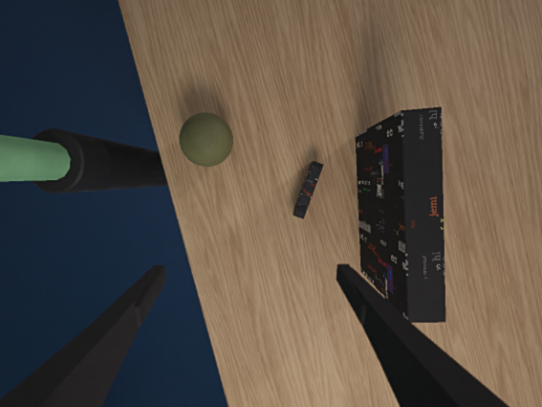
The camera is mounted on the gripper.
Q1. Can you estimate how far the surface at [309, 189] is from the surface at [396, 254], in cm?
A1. 12.5

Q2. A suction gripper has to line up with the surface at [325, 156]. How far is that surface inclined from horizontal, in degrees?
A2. 0

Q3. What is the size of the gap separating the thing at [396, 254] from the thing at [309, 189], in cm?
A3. 4.6

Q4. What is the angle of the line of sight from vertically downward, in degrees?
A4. 6

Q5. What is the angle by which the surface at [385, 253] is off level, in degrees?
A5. 90

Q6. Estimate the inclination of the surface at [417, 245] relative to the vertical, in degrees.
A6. 90

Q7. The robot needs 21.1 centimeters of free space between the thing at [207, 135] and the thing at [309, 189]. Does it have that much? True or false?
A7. False

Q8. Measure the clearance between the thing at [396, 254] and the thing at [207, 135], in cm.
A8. 15.7

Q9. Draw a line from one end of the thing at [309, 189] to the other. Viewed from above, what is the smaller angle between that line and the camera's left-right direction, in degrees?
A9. 71

